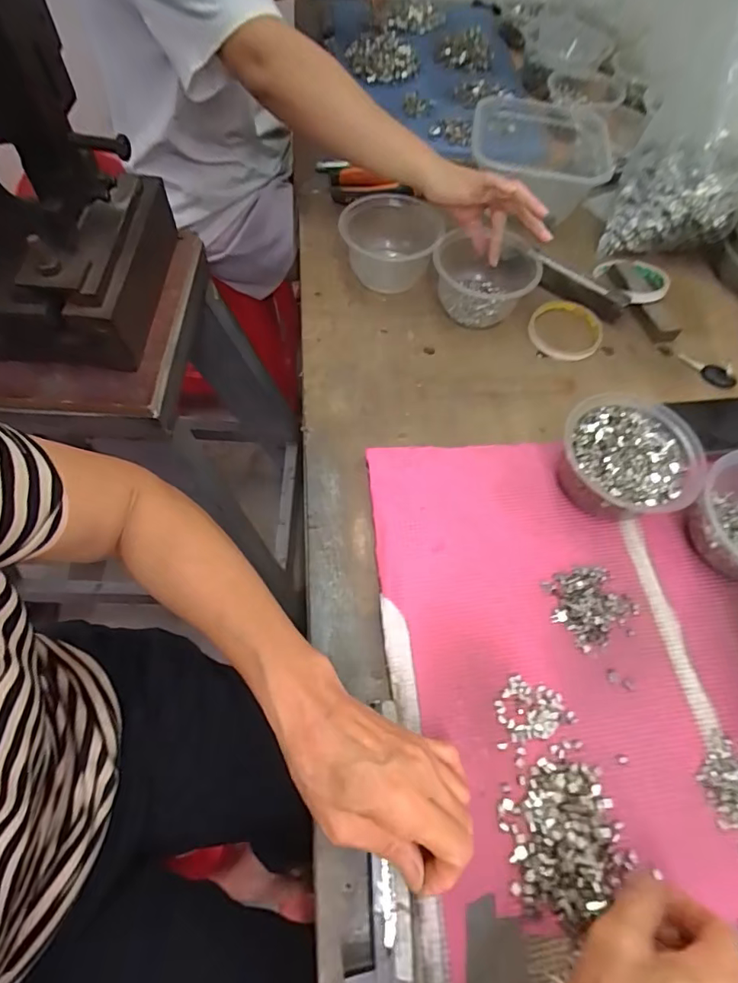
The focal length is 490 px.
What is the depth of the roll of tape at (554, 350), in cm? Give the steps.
Endpoints: (527, 331), (603, 331)
True size: about 8.7 cm
Size in pixels = 603 - 527 = 76 px
Depth = focal length * true size / size in pixels = 490 * 8.7 / 76 = 56.1 cm
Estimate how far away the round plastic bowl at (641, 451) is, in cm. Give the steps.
Endpoints: (556, 463), (707, 463)
True size: about 13.4 cm
Size in pixels = 707 - 556 = 151 px
Depth = focal length * true size / size in pixels = 490 * 13.4 / 151 = 43.5 cm
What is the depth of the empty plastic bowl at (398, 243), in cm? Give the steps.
Endpoints: (338, 231), (445, 231)
True size: about 12.5 cm
Size in pixels = 445 - 338 = 107 px
Depth = focal length * true size / size in pixels = 490 * 12.5 / 107 = 57.2 cm
